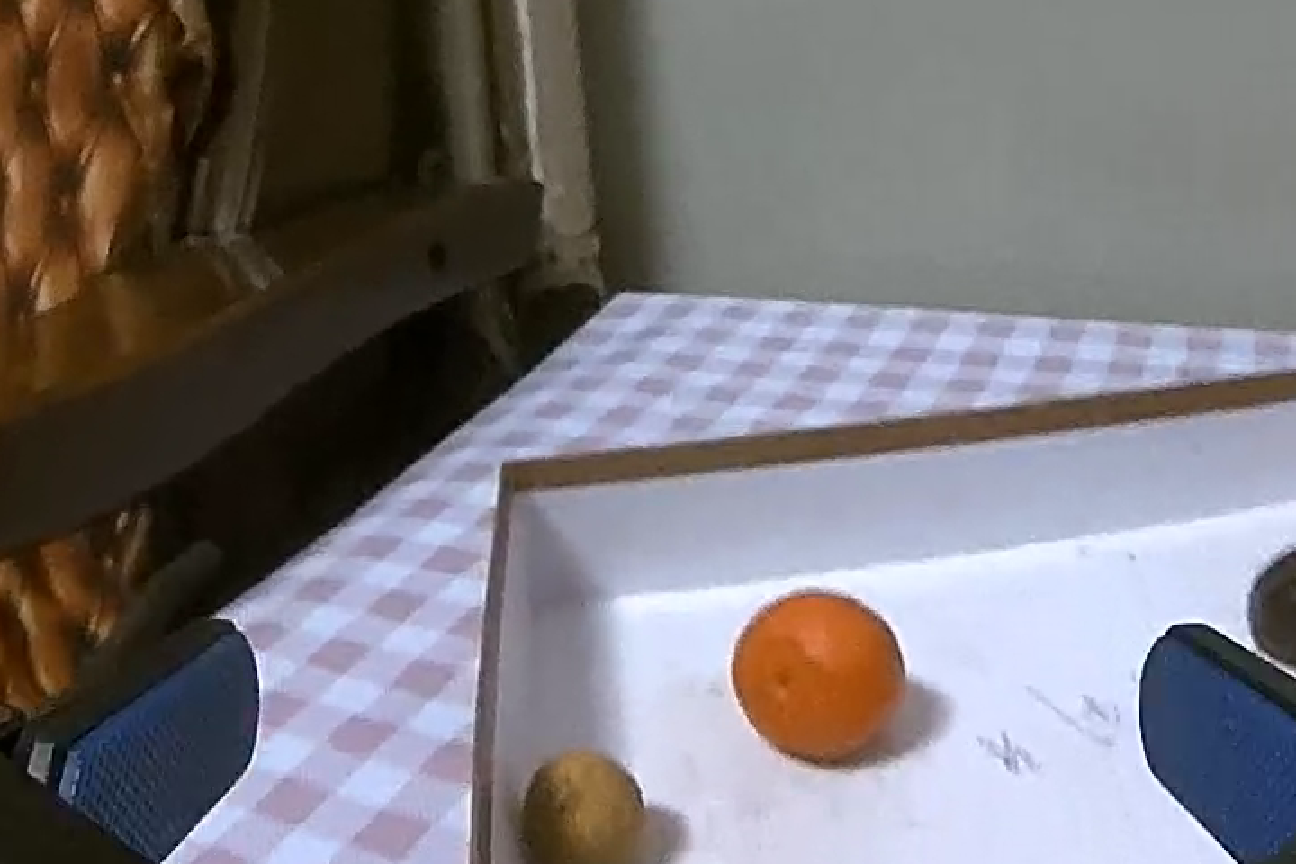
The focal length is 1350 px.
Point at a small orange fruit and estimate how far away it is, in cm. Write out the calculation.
Location: (818, 670)
Edges: (757, 613), (876, 732)
Size in the image = √((876 − 757)² + (732 − 613)²) = 168 px
Real size ≈ 3.8 cm
Distance from the camera = focal length × real size / size in the image = 1350 × 3.8 / 168 = 30.5 cm
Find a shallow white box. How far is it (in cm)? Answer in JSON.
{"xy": [1028, 548], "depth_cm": 38.4}
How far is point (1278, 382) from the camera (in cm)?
38.9
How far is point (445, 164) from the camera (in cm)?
65.9
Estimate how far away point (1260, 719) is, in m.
0.11
